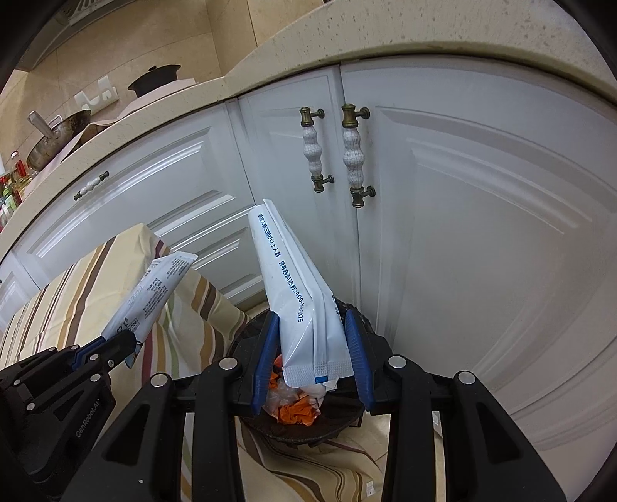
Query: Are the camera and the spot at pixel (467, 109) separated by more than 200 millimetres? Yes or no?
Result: no
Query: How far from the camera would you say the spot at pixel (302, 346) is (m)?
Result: 0.103 metres
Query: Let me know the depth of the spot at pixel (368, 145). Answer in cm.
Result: 22.7 centimetres
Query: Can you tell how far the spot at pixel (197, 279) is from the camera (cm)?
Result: 47.0 centimetres
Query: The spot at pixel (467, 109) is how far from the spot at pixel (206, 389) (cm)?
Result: 21.1 centimetres
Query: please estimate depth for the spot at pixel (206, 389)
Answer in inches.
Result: 2.4 inches
